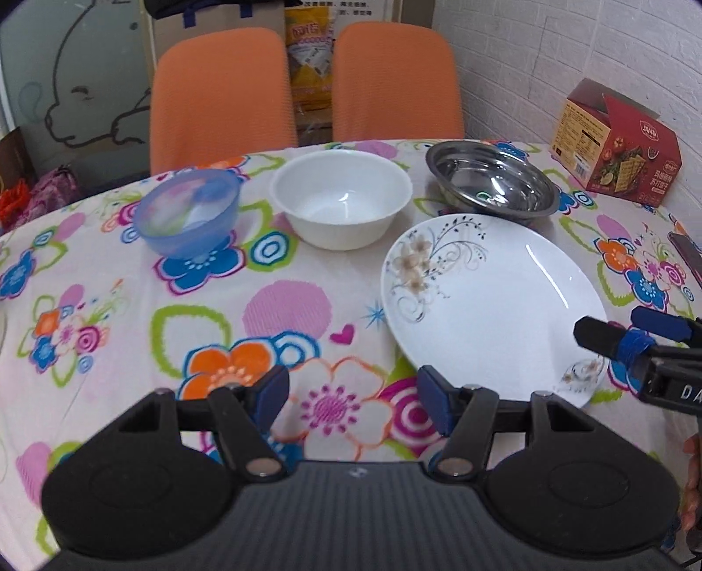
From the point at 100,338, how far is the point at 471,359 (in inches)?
11.13

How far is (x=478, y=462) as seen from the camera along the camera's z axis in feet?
0.202

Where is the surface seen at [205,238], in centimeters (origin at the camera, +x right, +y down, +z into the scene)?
(-12.2, -4.1, 23.1)

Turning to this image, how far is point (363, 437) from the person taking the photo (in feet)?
0.572

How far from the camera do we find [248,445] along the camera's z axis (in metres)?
0.067

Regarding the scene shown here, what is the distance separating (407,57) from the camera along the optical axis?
69.6cm

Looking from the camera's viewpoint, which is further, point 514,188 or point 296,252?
point 514,188

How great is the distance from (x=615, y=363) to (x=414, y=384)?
0.181m

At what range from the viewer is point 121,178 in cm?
110.3

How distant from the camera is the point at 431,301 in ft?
0.773

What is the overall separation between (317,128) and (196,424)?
1039mm

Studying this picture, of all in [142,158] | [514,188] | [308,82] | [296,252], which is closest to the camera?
[296,252]

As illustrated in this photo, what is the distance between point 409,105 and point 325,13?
567 millimetres

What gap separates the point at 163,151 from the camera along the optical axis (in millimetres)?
639

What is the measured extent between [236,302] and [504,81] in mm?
964

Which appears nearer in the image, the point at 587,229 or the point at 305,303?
the point at 305,303

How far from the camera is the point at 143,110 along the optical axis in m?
0.945

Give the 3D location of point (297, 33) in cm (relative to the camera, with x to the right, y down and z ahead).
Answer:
(-22.2, -87.1, 83.1)

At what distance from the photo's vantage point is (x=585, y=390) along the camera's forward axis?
0.169m

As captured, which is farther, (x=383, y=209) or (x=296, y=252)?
(x=383, y=209)

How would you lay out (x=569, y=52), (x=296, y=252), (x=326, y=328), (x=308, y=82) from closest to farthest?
(x=326, y=328) → (x=296, y=252) → (x=569, y=52) → (x=308, y=82)

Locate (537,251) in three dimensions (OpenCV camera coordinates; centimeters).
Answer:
(15.1, -3.5, 25.2)

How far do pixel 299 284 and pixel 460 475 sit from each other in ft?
0.666
